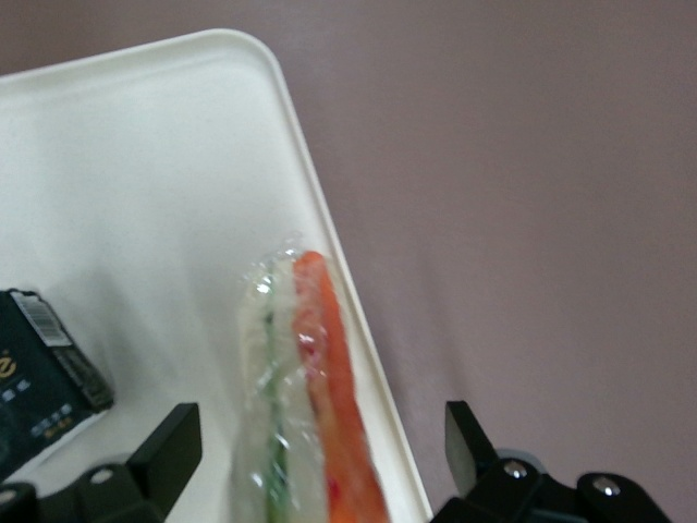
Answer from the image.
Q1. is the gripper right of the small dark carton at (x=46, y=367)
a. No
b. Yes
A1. b. Yes

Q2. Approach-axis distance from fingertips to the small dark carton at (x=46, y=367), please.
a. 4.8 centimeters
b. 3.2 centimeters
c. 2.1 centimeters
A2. b. 3.2 centimeters

